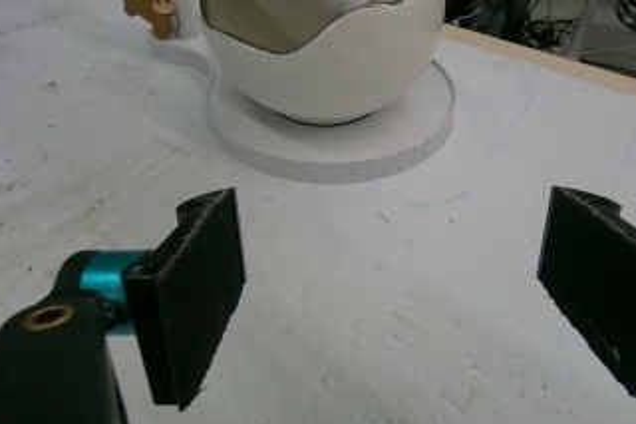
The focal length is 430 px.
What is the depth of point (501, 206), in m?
0.237
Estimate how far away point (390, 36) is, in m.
0.204
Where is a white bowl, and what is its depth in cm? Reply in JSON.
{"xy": [324, 58], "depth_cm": 20.2}
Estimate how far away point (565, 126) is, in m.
0.291
